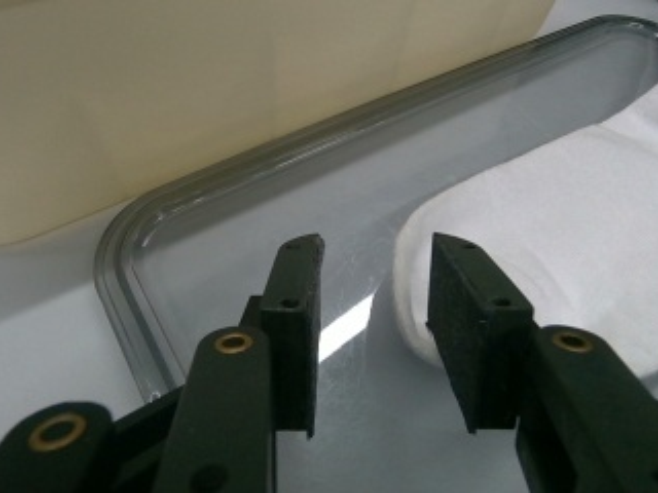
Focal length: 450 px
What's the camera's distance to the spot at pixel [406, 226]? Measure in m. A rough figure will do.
Roughly 0.14 m.
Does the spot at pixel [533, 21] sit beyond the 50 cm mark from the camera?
No.
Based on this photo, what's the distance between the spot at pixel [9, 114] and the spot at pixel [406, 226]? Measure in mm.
Roughly 108 mm.
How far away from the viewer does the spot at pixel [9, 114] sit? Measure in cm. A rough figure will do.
Roughly 11 cm.
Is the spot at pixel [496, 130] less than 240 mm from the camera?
Yes.
